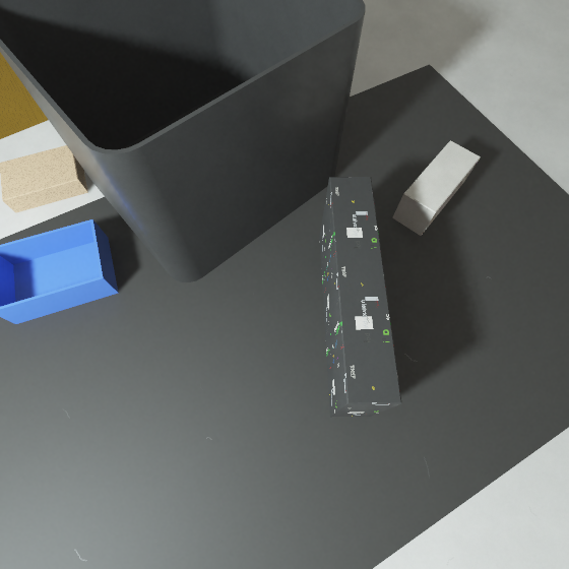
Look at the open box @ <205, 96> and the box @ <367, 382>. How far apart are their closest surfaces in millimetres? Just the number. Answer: 39
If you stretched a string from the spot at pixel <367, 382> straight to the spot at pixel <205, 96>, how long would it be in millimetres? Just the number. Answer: 367
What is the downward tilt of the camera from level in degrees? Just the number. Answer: 66
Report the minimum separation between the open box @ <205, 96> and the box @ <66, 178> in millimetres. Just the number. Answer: 6
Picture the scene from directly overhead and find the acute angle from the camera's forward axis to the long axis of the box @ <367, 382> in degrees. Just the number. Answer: 1
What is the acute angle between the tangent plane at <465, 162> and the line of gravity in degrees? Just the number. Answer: 89
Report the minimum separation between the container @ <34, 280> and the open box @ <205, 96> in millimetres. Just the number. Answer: 22
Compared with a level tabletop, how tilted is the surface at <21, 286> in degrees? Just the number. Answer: 0
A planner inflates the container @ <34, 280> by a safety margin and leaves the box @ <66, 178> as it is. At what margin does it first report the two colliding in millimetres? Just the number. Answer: 59
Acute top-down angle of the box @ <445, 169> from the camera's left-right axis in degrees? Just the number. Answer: 50
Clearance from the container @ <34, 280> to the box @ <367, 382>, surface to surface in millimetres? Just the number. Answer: 182
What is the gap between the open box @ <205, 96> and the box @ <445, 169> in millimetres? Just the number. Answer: 72
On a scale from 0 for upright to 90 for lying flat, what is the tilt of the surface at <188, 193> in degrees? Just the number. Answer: 0
